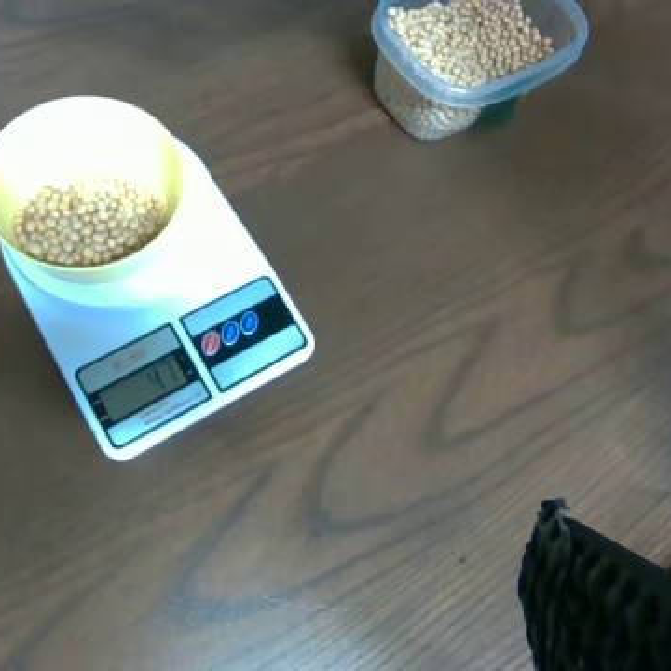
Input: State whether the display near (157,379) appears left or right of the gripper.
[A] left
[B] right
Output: A
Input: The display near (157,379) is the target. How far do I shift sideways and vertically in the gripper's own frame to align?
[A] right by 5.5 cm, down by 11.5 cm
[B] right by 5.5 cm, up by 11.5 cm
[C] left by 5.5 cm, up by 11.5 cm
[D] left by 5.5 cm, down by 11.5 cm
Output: D
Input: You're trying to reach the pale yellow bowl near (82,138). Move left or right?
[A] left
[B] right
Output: A
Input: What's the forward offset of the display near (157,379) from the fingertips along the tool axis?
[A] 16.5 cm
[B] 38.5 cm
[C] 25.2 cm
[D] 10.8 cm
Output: C
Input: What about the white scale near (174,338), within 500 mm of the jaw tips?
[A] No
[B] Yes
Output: B
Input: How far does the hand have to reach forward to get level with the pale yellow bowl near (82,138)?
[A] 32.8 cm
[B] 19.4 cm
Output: A
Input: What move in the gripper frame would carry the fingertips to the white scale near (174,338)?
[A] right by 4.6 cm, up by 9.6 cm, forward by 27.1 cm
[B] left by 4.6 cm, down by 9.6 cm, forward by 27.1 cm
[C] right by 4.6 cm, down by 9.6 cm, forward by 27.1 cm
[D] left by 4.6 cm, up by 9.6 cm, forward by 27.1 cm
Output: B
